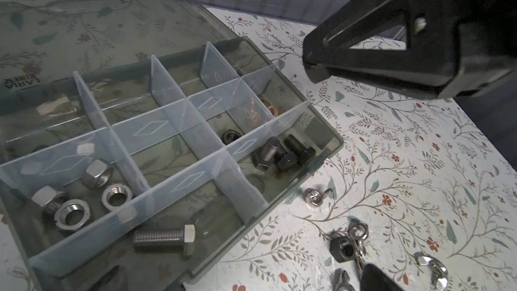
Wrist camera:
How far off is the big silver bolt at (149, 240) from the hand's fingertips?
a. 5 inches
b. 3 inches
c. 2 inches
Answer:
a. 5 inches
